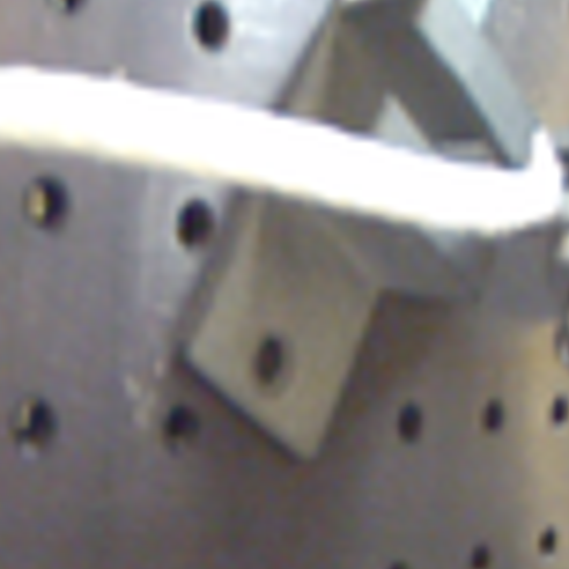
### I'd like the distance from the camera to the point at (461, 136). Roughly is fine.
~0.13 m

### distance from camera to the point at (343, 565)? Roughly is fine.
~0.14 m

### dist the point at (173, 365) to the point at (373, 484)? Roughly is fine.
~0.05 m

